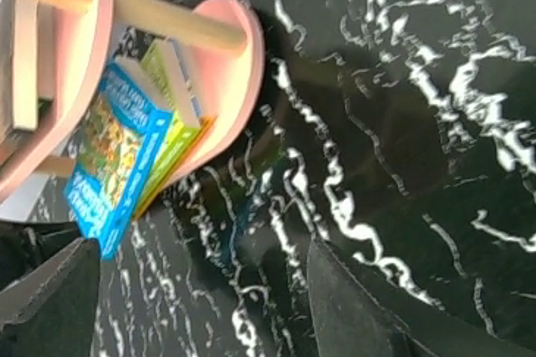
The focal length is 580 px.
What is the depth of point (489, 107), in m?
0.39
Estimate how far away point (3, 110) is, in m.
0.51
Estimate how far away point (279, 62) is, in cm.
57.5
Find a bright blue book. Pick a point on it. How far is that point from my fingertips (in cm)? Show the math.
Where the fingertips would meet: pixel (201, 256), depth ≈ 14.9 cm
Bright blue book: pixel (125, 124), depth ≈ 62.5 cm
Forward = object depth − fingertip depth = 62.5 − 14.9 = 47.6 cm
Right of the fingertips ≈ -8.8 cm
Down from the fingertips ≈ -8.1 cm
Total distance = √(forward² + right² + down²) = √(47.6² + (-8.8)² + (-8.1)²) = 49.1 cm
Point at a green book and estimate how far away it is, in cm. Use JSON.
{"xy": [168, 65], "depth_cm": 61.3}
